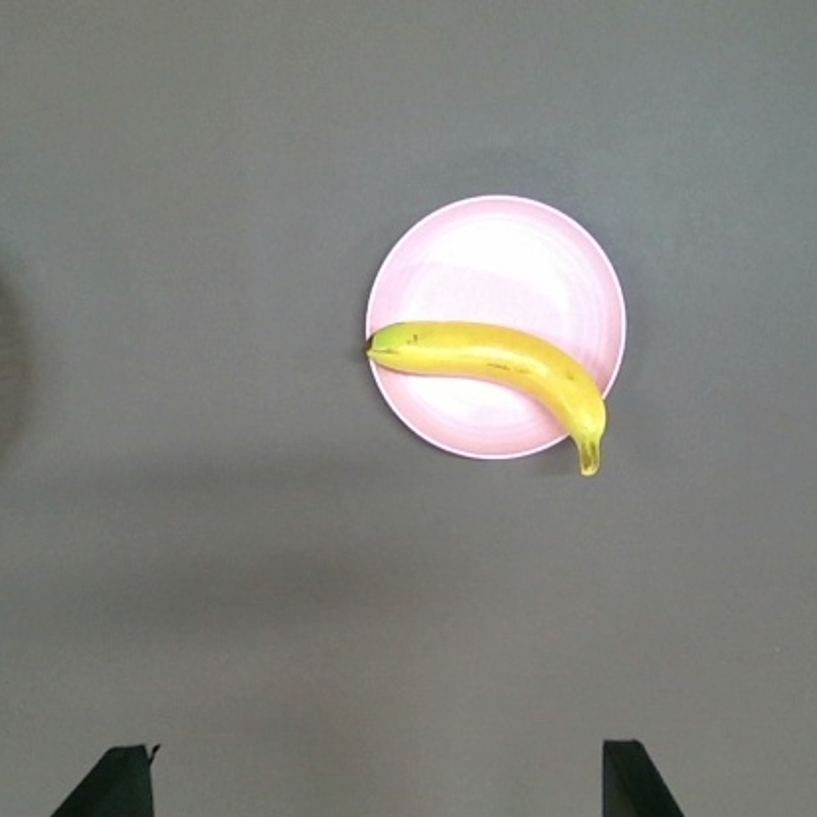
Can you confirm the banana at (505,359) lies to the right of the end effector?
yep

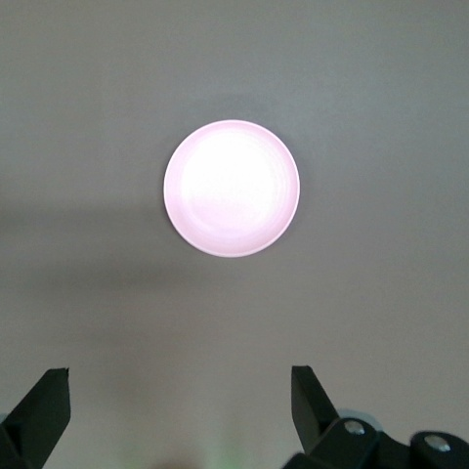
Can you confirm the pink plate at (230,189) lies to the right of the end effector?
yep

